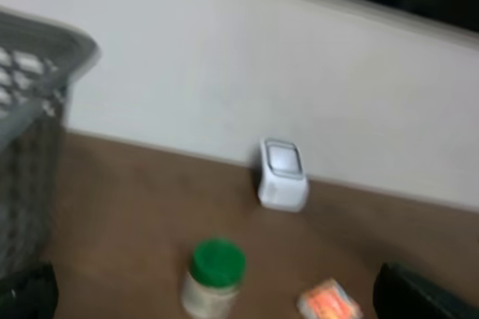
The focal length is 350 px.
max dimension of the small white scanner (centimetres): 14
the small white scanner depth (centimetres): 64
